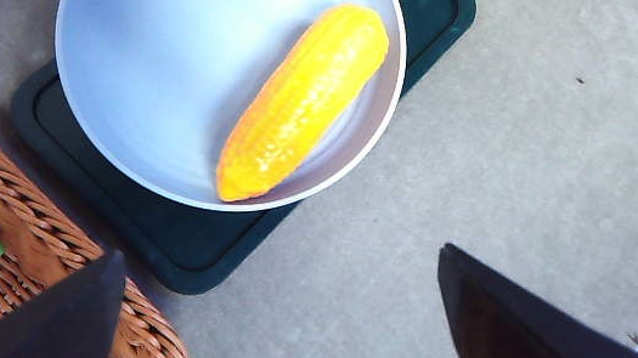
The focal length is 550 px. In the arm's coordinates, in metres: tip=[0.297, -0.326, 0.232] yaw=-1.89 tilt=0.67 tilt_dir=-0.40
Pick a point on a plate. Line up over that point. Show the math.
Plate: pixel (167, 21)
Where the gripper would land: (263, 289)
Gap right in the image ≈ -0.063 m
Gap up in the image ≈ 0.160 m
Image right, in the arm's axes = (cos(yaw), sin(yaw)) = (cos(-1.89), sin(-1.89)) = (-0.314, -0.949)
Image up, in the arm's axes = (-sin(yaw), cos(yaw)) = (0.949, -0.314)
Move = gap right · image right + gap up · image up = -0.063 · (-0.314, -0.949) + 0.160 · (0.949, -0.314) = (0.172, 0.010) m
New position = tip + move = (0.297, -0.326) + (0.172, 0.010) = (0.469, -0.316) m
Length of the move = √(0.172² + 0.010²) = 0.172 m
Lined up to begin with (within 0.02 m)? 0.172 ≥ 0.02, so no
